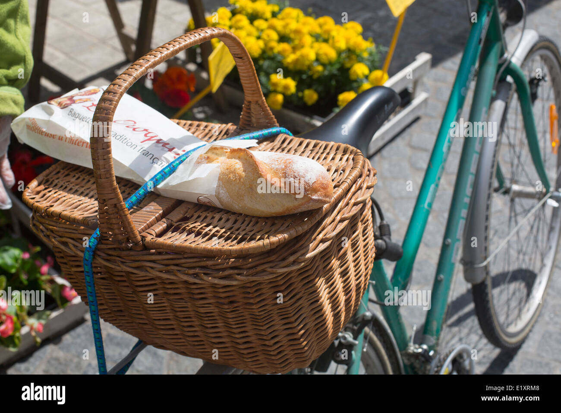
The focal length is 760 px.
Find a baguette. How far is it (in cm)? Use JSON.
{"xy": [267, 182], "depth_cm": 87.8}
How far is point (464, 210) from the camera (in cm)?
145.1
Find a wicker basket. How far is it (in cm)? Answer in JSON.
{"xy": [213, 246], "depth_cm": 84.9}
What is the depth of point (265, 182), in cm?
87.9
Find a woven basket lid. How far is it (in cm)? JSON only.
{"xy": [256, 229], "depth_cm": 89.0}
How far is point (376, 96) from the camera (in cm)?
121.2
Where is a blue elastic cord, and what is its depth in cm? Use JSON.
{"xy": [130, 205], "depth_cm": 90.6}
